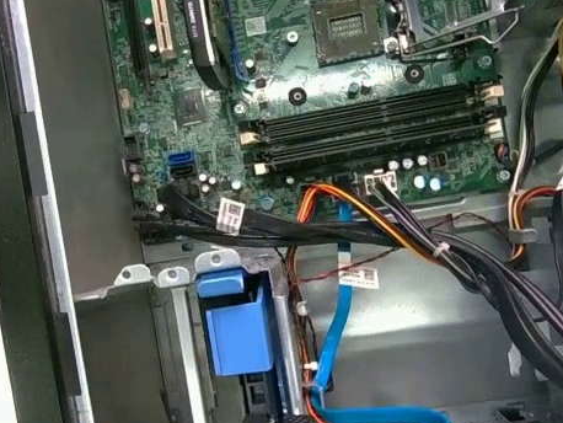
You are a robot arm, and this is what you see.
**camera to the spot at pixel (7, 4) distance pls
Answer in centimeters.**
Around 18.3 centimeters

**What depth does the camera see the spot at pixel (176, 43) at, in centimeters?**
Around 33.5 centimeters

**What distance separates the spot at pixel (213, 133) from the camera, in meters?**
Around 0.332 meters

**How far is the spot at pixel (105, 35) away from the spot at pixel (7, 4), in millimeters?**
Around 160 millimeters

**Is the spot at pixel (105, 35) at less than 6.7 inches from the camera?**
No

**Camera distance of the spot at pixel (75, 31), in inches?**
Around 11.0 inches

